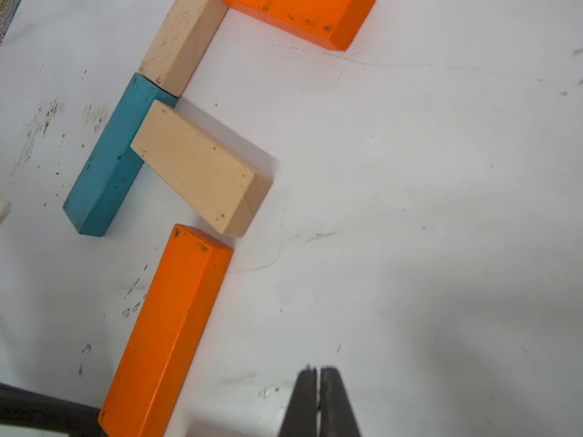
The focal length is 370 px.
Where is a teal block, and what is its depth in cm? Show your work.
Pixel: (114, 163)
Endpoints: (77, 230), (156, 86)
Size in pixels = sqrt((156 - 77)^2 + (230 - 86)^2) = 164 px
Real size ≈ 8.7 cm
Depth = focal length * real size / size in pixels = 370 * 8.7 / 164 = 19.6 cm
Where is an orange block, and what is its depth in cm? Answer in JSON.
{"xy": [166, 334], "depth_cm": 15.8}
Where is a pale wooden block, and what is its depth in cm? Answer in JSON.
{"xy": [184, 34], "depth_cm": 20.5}
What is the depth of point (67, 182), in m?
0.253
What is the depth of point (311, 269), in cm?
14.7
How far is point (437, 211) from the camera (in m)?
0.129
